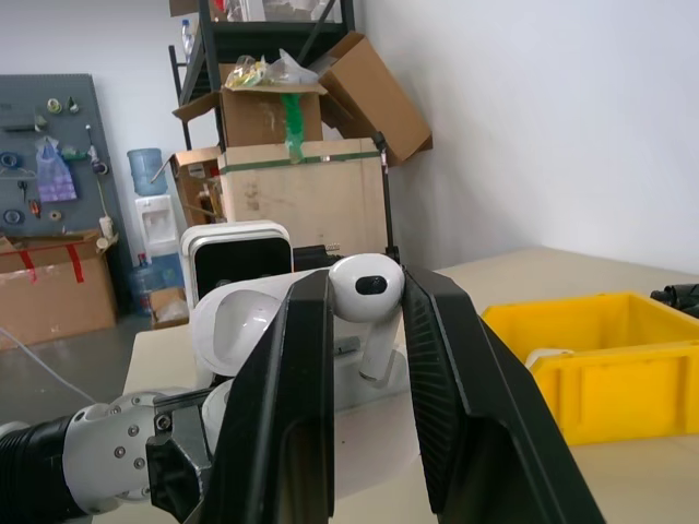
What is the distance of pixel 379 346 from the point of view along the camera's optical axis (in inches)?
4.16

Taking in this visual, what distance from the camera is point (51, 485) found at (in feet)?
0.68

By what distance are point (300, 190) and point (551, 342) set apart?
779mm

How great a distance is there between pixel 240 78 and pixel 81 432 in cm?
100.8

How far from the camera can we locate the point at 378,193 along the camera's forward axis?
3.868 ft

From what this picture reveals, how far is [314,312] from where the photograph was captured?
0.07 metres

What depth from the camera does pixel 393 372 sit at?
0.354 feet

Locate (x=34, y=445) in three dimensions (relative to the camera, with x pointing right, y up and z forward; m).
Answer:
(-0.152, -0.091, 0.209)

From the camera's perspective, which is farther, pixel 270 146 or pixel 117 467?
pixel 270 146

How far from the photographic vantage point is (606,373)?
311mm

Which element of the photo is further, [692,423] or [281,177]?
[281,177]

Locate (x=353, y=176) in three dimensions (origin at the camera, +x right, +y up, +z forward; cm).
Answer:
(2.5, 22.6, 114.6)

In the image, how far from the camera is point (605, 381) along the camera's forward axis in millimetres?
314

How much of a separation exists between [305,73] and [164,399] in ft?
3.43

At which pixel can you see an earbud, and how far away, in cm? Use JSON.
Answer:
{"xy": [368, 293], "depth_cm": 9.5}

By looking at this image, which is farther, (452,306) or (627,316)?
(627,316)

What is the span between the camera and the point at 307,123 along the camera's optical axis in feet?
3.67

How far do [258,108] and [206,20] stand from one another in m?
0.41
